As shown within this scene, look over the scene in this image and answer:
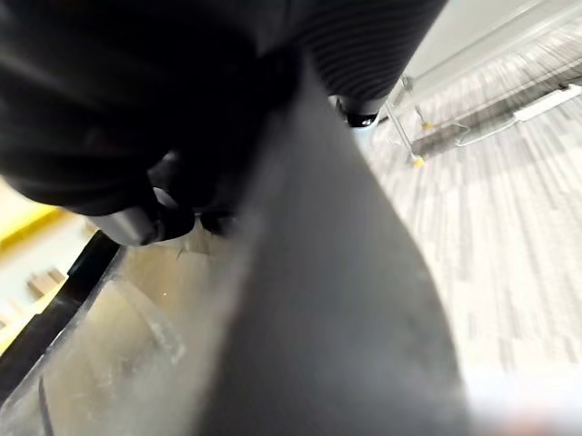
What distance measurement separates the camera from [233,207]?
96mm

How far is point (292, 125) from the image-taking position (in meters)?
0.081

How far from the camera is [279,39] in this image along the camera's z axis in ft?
0.243

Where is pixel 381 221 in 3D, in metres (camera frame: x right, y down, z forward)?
(0.048, -0.005, 0.132)

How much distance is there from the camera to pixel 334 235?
114 mm

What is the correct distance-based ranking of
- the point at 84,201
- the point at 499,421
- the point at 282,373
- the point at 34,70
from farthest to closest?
the point at 499,421 → the point at 282,373 → the point at 84,201 → the point at 34,70

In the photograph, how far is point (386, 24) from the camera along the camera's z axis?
0.065 m

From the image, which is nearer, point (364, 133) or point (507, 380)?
point (364, 133)

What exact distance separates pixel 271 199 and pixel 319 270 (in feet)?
0.112

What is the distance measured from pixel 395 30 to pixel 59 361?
25.2 cm

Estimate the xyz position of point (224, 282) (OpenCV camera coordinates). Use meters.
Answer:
(-0.020, 0.018, 0.106)

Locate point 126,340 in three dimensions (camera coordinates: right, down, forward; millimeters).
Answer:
(-71, 51, 136)

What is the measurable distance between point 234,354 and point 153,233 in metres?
0.052

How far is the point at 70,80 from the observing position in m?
0.045

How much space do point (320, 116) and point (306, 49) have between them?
1.7 centimetres

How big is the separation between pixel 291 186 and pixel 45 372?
0.222 metres

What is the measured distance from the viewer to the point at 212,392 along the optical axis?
10.3 centimetres

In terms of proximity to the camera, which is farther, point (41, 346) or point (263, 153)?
point (41, 346)

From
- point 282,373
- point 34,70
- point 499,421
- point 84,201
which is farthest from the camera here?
point 499,421

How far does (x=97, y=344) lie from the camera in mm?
180

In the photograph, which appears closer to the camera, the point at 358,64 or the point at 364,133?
the point at 358,64

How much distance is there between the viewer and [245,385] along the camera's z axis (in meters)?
0.098

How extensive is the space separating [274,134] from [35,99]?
0.053 meters
